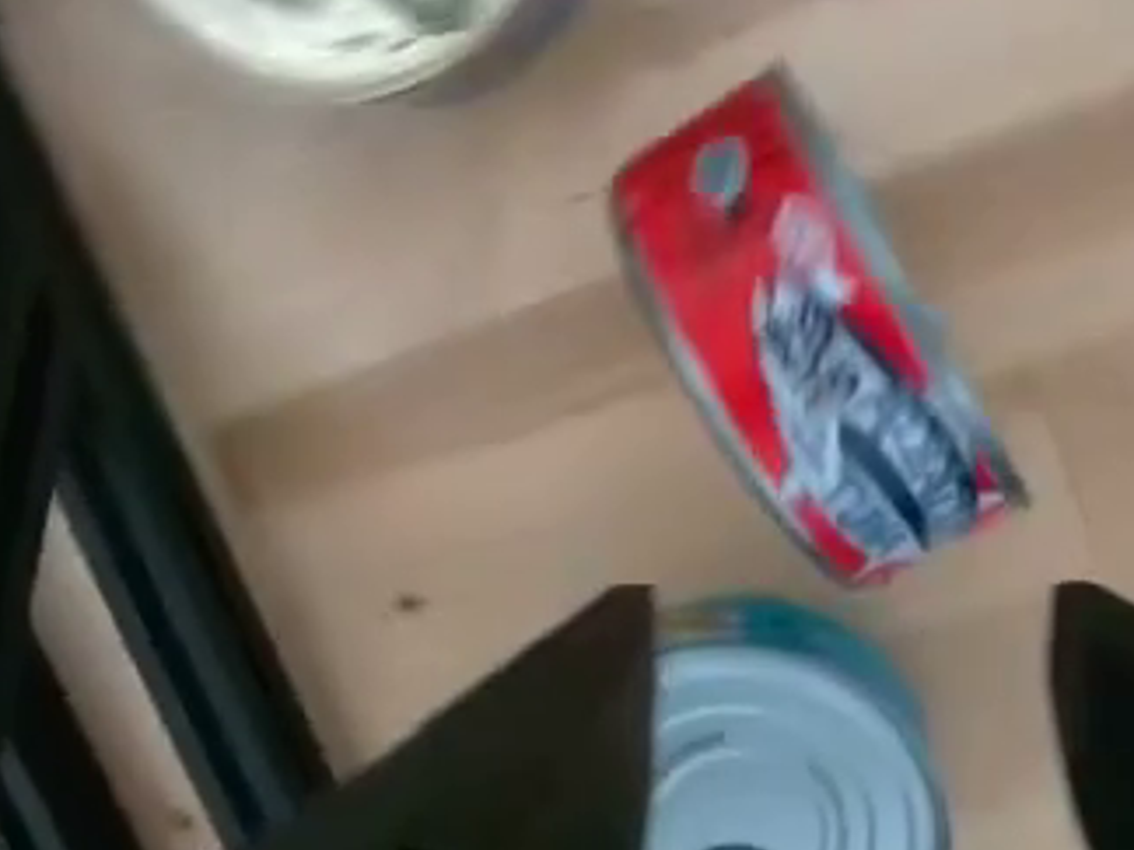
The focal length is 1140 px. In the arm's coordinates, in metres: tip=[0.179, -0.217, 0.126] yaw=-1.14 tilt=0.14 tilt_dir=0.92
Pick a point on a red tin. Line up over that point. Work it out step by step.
Red tin: at (813, 379)
Where the gripper would land: (831, 474)
Gap right in the picture ≈ -0.003 m
Gap up in the picture ≈ 0.015 m
Picture right, in the arm's axes = (cos(yaw), sin(yaw)) = (cos(-1.14), sin(-1.14)) = (0.418, -0.909)
Picture up, in the arm's axes = (-sin(yaw), cos(yaw)) = (0.909, 0.418)
Move = gap right * picture right + gap up * picture up = -0.003 * (0.418, -0.909) + 0.015 * (0.909, 0.418) = (0.012, 0.009) m
Goal = tip + move = (0.179, -0.217) + (0.012, 0.009) = (0.191, -0.208) m
Distance to move = sqrt(0.012^2 + 0.009^2) = 0.015 m
Lined up already (within 0.02 m)? 0.015 < 0.02, so yes
